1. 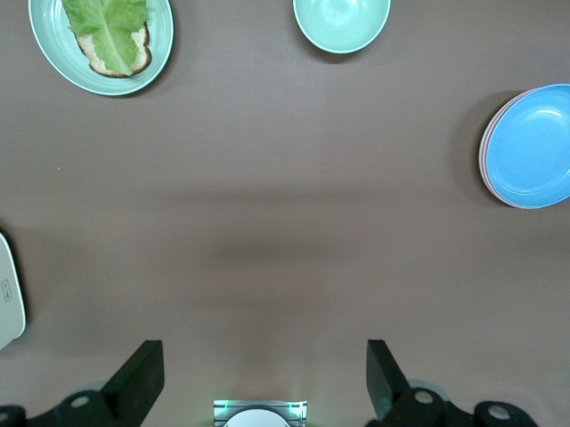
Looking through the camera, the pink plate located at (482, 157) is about 56.3 centimeters away.
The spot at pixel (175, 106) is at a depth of 54.9 centimeters.
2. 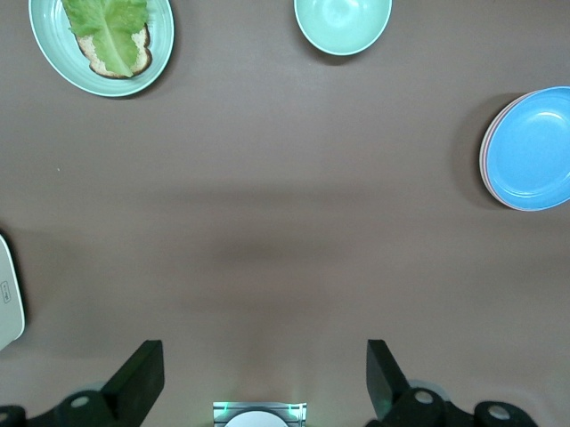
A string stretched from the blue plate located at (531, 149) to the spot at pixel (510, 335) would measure 37.3 centimeters.
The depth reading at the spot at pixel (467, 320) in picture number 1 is 67.6 centimeters.
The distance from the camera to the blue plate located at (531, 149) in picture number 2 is 57.4 centimeters.
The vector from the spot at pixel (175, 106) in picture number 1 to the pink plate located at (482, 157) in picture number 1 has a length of 50.5 centimeters.
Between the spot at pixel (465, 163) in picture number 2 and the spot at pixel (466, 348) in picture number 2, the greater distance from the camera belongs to the spot at pixel (466, 348) in picture number 2.
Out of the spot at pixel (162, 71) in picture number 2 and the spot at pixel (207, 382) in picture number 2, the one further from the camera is the spot at pixel (207, 382) in picture number 2.
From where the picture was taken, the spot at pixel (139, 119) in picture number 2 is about 55.1 centimeters away.
